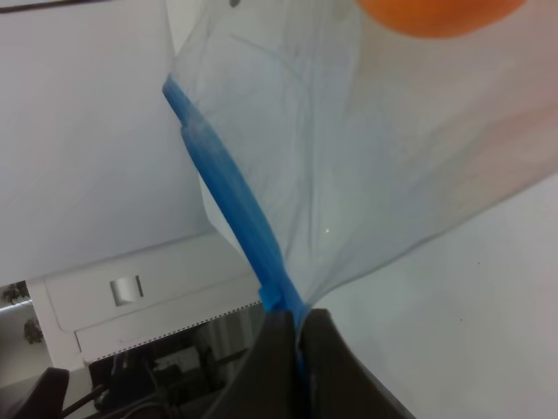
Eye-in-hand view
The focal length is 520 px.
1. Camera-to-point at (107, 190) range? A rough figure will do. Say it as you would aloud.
Eight hundred sixty-nine millimetres.
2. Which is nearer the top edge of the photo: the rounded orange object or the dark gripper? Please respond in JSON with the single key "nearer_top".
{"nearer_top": "rounded orange object"}
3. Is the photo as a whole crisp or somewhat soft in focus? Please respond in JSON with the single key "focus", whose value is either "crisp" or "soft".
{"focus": "soft"}
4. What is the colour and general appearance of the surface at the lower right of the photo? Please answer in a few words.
A plain, pale grey surface
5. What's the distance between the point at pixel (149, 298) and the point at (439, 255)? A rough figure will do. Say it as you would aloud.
One thousand one hundred eleven millimetres.
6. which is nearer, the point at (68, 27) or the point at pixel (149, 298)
The point at (68, 27).
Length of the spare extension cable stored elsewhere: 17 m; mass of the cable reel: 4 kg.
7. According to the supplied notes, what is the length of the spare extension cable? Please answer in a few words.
17 m
